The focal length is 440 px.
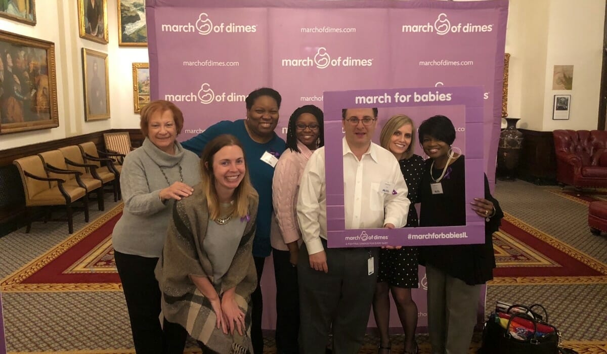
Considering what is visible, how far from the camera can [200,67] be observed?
9.82 feet

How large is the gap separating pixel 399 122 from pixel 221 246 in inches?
45.6

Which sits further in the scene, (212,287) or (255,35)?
(255,35)

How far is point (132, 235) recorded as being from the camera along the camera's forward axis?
7.52 ft

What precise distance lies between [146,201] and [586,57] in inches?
406

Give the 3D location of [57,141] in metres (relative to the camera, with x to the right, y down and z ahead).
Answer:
(-4.22, -0.61, 7.49)

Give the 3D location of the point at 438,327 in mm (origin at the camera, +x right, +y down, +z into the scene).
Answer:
(820, 915, 2646)

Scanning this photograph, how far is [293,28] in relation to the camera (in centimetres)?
300

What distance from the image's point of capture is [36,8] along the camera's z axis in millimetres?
6762

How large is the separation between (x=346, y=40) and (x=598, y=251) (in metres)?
4.43

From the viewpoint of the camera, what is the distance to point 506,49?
1028cm

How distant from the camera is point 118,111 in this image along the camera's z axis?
9.98 metres

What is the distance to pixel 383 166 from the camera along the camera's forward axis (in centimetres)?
222

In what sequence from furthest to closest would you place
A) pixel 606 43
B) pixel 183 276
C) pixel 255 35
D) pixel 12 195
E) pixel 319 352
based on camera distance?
1. pixel 606 43
2. pixel 12 195
3. pixel 255 35
4. pixel 319 352
5. pixel 183 276

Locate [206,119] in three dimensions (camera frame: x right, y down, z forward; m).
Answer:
(-0.68, -0.40, 3.07)

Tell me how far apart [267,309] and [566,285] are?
119 inches

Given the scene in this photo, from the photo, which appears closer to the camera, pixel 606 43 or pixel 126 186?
pixel 126 186

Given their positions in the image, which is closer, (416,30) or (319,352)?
(319,352)

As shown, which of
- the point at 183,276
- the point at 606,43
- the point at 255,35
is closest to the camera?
the point at 183,276

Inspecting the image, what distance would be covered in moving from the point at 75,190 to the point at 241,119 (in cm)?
450

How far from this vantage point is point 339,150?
2.15 meters

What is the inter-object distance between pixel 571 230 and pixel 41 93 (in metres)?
8.33

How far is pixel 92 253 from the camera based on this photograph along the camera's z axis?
534 centimetres
